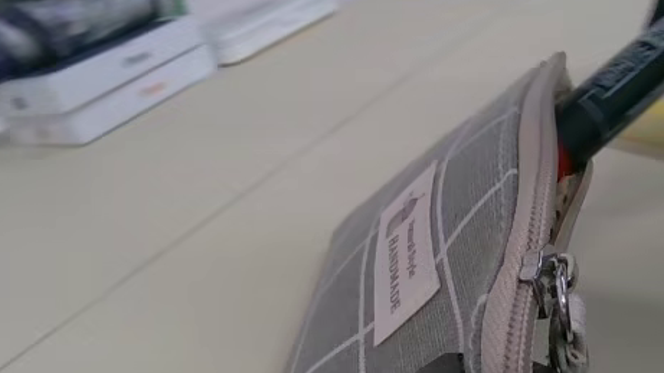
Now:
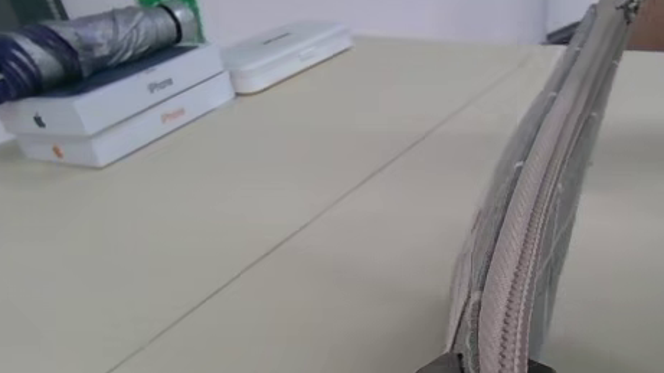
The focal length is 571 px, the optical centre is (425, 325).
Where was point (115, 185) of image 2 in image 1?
[95, 159]
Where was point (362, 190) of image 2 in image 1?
[326, 142]
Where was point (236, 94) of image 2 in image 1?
[219, 65]
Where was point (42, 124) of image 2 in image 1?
[23, 106]
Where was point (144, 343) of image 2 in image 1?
[97, 299]
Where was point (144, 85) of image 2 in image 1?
[121, 60]
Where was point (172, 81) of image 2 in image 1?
[149, 55]
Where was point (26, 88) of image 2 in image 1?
[3, 70]
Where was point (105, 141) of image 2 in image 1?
[84, 118]
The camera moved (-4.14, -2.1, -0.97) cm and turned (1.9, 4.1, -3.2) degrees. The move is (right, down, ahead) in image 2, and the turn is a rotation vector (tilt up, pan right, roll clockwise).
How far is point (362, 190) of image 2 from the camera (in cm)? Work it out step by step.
Match in image 1: (326, 142)
Lens distortion: small
Without the rotation = (326, 142) rotated by (-1.9, -4.1, 3.2) degrees = (295, 154)
Parallax in x = 295 − 362 = -67 px
Pixels from centre = 295 − 425 = -130 px
Depth = (focal length × move right − pixels from centre × move ahead) ÷ parallax = (571 × (-4.14) − (-130) × (-0.97)) ÷ (-67) = (-2363.94 − 126.1) ÷ (-67) = -2490.04 ÷ (-67) = 37.2 cm
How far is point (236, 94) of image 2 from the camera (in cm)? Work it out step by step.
Match in image 1: (219, 65)
Lens distortion: small
Without the rotation = (219, 65) rotated by (-1.9, -4.1, 3.2) degrees = (190, 68)
Parallax in x = 190 − 236 = -46 px
Pixels from centre = 190 − 425 = -235 px
Depth = (focal length × move right − pixels from centre × move ahead) ÷ parallax = (571 × (-4.14) − (-235) × (-0.97)) ÷ (-46) = (-2363.94 − 227.95) ÷ (-46) = -2591.89 ÷ (-46) = 56.3 cm
